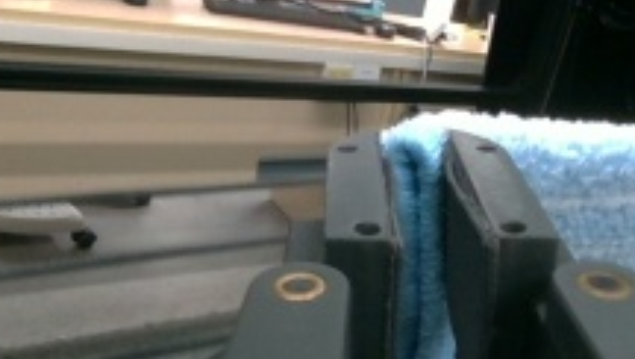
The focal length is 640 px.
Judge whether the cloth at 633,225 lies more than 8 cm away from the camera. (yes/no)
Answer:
Yes.
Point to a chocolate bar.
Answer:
I can't answer that: there isn't a chocolate bar in the photo.
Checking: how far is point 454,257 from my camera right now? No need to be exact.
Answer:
9 cm.
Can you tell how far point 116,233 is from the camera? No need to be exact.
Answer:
197 cm.
